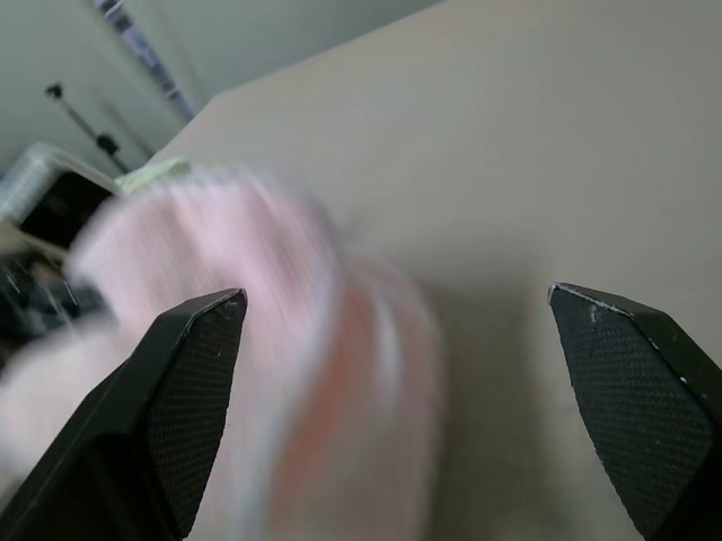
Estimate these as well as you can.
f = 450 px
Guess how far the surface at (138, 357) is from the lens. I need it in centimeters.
approximately 6.8 centimeters

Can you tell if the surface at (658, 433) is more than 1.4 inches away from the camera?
yes

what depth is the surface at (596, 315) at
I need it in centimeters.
approximately 8.4 centimeters

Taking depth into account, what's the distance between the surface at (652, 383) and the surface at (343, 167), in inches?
approximately 13.9 inches

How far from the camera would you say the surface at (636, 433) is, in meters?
approximately 0.071 meters

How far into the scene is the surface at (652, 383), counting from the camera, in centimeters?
approximately 6.8 centimeters

